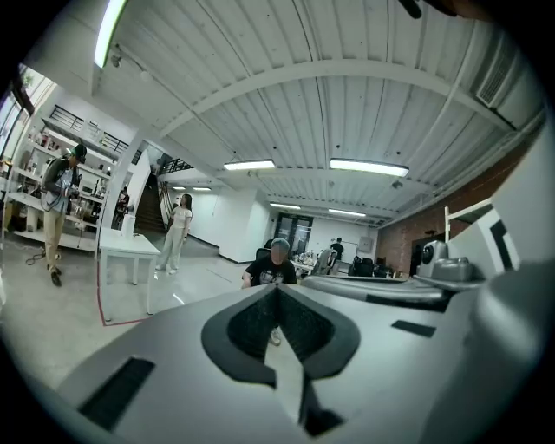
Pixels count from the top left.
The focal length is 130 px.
**What distance separates pixel 272,337 from the camera? [m]**
1.16

**How much farther than pixel 201,131 is pixel 225,241 from the camera? [m]**
2.46

**Tell me the distance between pixel 377,229 and pixel 201,131. [m]**
6.00

**Give me the depth of pixel 377,229. [m]**
4.16

